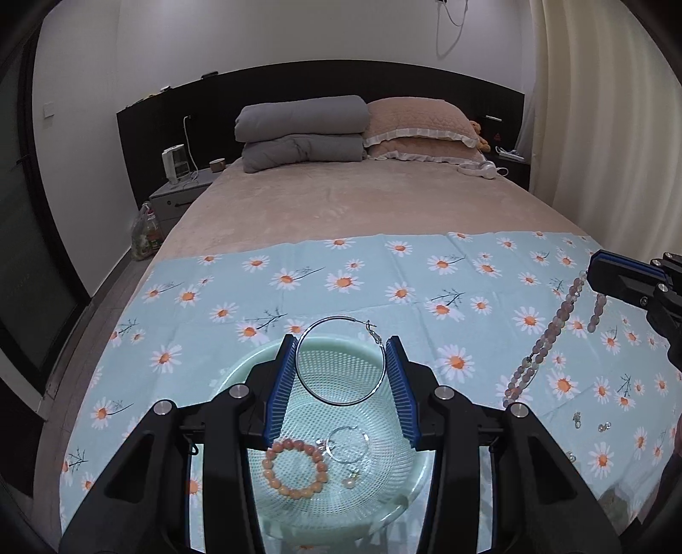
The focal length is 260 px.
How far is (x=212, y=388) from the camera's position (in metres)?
0.296

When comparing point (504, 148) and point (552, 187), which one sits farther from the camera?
point (504, 148)

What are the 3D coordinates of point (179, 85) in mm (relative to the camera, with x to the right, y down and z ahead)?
(-1062, -1262, 1131)

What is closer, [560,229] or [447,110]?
[560,229]

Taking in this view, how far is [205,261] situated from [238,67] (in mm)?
1454

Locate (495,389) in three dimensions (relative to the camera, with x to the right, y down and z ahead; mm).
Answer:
(205, 149, 282)

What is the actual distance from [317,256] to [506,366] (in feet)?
1.322

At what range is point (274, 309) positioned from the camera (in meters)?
0.418

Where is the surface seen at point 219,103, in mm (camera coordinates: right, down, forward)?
(-756, -1084, 1248)

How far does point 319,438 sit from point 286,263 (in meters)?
0.350

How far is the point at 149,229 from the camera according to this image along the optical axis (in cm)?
136.5

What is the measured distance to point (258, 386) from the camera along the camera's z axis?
0.269 ft

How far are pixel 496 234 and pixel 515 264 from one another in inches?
5.54

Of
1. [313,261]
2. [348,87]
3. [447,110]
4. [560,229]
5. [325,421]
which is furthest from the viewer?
[348,87]

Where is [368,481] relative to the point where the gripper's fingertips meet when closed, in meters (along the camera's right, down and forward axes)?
(0.029, 0.178, 0.081)

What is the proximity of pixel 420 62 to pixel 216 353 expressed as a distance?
1.917 m

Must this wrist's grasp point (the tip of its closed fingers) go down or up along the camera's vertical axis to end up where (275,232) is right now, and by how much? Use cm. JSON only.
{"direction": "up", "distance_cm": 14.7}

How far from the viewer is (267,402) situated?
7.4 cm

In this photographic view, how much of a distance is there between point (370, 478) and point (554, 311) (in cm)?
44.2

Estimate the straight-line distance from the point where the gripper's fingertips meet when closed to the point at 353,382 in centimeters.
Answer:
8.4

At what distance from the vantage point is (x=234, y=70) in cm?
116.2

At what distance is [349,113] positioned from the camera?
3.545 ft

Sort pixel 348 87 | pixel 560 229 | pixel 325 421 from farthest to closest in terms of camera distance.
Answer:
1. pixel 348 87
2. pixel 560 229
3. pixel 325 421

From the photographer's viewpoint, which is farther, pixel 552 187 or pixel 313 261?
pixel 552 187

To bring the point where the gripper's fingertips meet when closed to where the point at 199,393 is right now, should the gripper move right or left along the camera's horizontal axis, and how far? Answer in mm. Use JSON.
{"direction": "left", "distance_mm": 188}

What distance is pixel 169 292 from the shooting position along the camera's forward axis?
0.460 metres

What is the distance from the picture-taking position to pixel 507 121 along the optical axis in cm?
145.2
